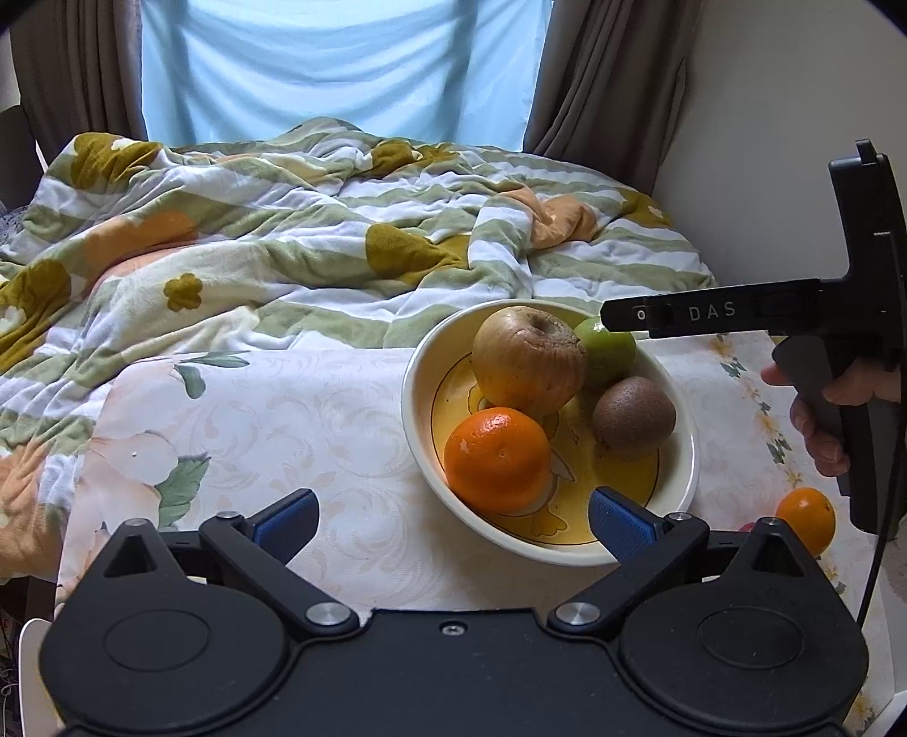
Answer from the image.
If the kiwi had to be moved to sit on the centre marker, should it go left or right?
left

For someone behind the camera facing the same way, is the kiwi on their left-hand side?
no

